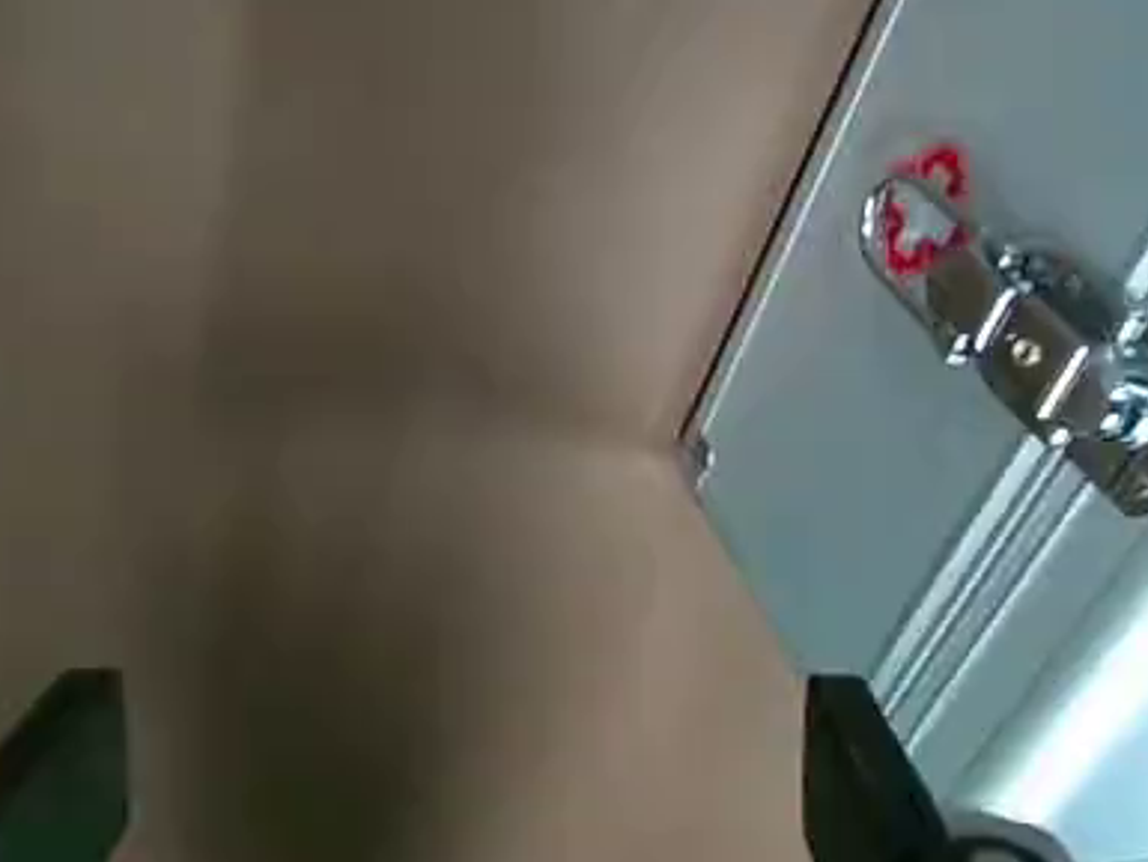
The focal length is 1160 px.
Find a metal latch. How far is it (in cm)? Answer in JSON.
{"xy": [1051, 341], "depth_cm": 22.4}
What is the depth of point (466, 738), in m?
0.431
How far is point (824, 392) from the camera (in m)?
0.300
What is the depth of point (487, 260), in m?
0.308
